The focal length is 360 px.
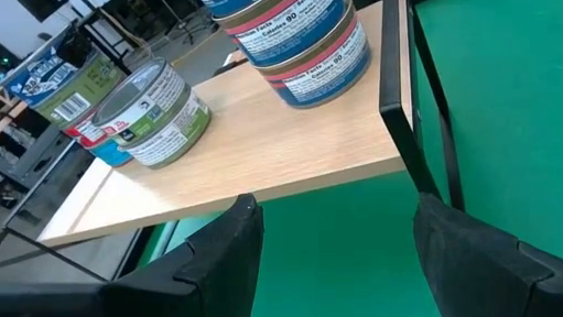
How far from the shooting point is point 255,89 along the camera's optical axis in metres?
0.354

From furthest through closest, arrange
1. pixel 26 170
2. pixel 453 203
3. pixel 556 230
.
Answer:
1. pixel 26 170
2. pixel 453 203
3. pixel 556 230

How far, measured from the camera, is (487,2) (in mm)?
490

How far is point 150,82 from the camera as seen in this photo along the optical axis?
1.027 ft

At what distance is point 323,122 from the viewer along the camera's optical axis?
25.1cm

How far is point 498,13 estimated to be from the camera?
1.507ft

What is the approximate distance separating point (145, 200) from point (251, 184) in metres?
0.123

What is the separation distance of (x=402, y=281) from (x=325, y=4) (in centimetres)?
23.0

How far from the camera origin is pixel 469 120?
0.373 metres

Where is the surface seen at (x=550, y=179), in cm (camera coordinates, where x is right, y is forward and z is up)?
(22.6, 28.3, -1.8)

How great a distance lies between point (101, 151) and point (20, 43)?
457.7 centimetres

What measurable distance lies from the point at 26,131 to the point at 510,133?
13.049ft

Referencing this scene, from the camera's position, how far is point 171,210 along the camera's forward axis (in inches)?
11.20

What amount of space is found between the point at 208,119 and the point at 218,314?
30.2 centimetres

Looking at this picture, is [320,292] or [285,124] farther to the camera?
[320,292]

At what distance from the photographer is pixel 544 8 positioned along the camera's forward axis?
418 millimetres

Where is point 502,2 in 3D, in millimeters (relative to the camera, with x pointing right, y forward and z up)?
(309, 471, 218)

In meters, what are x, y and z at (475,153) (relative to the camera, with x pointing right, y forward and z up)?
(0.193, 0.342, 0.005)

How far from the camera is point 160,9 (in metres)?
4.729

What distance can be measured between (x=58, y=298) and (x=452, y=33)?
21.93 inches

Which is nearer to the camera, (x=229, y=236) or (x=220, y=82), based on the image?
(x=229, y=236)

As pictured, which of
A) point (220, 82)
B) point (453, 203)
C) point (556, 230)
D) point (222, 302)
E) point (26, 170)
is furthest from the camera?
point (26, 170)

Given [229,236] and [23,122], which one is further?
[23,122]
